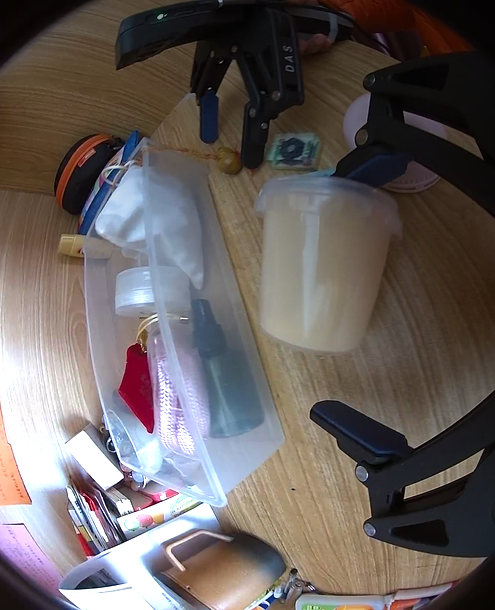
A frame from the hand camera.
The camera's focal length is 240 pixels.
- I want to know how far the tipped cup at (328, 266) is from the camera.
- Roughly 0.08m from the viewpoint.
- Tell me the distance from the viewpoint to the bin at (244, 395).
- Around 0.13m.
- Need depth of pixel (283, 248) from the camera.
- Somewhere near 0.09m.
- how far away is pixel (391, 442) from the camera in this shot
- Maybe 0.06m.
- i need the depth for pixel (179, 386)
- 0.10m from the camera.
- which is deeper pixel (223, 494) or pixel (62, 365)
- That would be pixel (62, 365).
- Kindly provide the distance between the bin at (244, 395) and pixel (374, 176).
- Just about 0.13m.
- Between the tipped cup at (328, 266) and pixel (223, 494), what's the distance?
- I get 0.12m.
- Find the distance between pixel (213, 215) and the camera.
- Roughly 0.19m.
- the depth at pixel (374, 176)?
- Looks like 0.07m.
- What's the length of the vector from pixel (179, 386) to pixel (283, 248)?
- About 0.08m.
